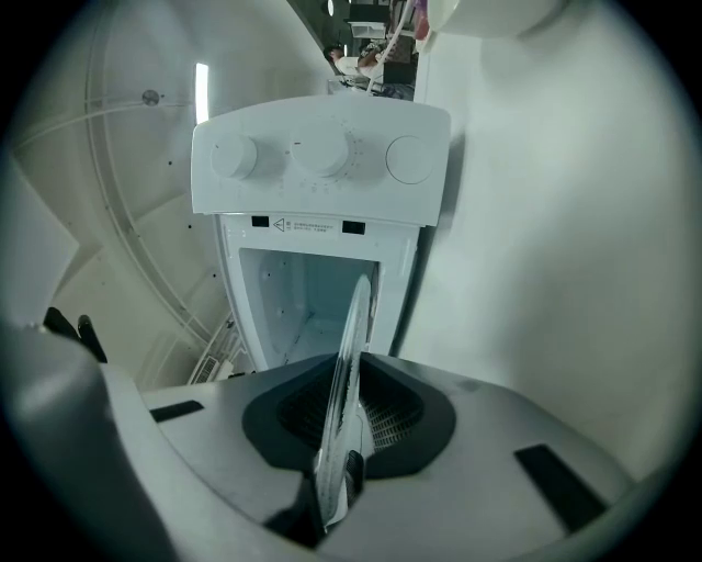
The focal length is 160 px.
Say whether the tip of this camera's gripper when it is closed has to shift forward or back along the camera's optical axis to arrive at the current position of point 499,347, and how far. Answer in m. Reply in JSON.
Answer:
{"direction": "back", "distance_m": 0.040}

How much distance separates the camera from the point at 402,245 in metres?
0.160

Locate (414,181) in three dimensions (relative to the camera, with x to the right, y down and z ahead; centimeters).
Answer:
(4.3, -6.9, 10.8)

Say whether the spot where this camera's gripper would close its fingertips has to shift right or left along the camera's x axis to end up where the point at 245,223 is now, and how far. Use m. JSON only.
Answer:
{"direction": "left", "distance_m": 0.115}

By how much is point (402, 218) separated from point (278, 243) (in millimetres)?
129

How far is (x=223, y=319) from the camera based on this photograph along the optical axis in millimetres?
2738

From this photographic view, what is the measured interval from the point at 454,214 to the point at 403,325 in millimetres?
166

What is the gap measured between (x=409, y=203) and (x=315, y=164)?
7.3cm

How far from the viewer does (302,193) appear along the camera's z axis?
11.7 cm

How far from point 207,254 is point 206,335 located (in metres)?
1.451

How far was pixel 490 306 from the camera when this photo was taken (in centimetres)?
7.9

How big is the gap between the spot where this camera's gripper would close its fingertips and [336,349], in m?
0.338

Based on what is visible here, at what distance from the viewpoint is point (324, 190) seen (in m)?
0.115

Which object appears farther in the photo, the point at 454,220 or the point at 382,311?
the point at 382,311

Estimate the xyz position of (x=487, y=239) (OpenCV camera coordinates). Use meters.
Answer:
(0.083, -0.022, 0.086)

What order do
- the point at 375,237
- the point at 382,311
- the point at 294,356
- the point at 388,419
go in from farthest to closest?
the point at 294,356 > the point at 382,311 > the point at 375,237 > the point at 388,419

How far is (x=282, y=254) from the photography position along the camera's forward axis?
323 millimetres

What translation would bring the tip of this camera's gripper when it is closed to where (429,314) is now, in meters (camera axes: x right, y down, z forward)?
(0.084, -0.013, 0.054)

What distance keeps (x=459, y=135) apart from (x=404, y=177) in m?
0.077

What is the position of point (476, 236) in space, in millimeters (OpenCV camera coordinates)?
(83, -27, 97)

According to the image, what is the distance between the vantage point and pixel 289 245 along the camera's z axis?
168mm

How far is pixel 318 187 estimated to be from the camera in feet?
0.374

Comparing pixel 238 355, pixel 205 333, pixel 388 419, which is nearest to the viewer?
pixel 388 419

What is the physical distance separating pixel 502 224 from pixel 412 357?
0.172m

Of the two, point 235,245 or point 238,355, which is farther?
point 238,355

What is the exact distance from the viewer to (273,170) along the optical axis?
0.108 metres

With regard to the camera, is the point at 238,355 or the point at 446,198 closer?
the point at 446,198
